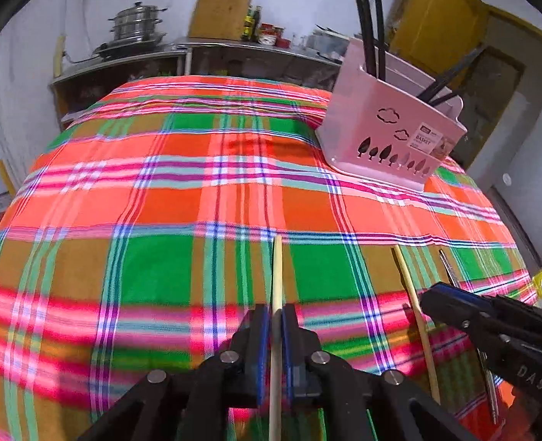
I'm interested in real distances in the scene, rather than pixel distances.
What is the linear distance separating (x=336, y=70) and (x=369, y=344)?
5.534 ft

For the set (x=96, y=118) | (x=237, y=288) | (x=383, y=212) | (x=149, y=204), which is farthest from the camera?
(x=96, y=118)

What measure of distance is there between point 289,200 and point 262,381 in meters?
0.139

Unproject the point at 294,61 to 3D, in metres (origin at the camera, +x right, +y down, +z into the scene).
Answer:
(0.140, -1.047, 1.286)

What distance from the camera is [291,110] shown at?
0.318 m

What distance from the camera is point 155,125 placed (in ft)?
0.764

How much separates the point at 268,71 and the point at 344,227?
4.888 feet

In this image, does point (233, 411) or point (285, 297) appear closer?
point (233, 411)

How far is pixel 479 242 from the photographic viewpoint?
22.6 centimetres

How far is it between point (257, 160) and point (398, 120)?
144 millimetres

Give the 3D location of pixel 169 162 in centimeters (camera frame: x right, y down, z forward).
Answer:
(-8.9, -5.3, 19.2)

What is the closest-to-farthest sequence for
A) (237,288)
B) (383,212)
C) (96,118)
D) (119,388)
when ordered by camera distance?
(119,388)
(237,288)
(383,212)
(96,118)

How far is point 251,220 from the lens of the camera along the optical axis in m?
0.165

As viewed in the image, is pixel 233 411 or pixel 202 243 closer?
pixel 233 411

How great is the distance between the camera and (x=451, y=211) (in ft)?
0.833

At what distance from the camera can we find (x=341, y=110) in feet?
0.740

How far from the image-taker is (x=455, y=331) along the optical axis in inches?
5.29

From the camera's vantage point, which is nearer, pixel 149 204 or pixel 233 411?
pixel 233 411

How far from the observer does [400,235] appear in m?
0.192

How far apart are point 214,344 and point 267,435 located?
0.181 feet

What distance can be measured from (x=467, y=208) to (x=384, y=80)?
25.6 cm

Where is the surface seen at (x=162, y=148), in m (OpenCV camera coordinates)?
(-0.104, -0.072, 0.205)

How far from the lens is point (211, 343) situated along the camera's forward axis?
0.350 feet
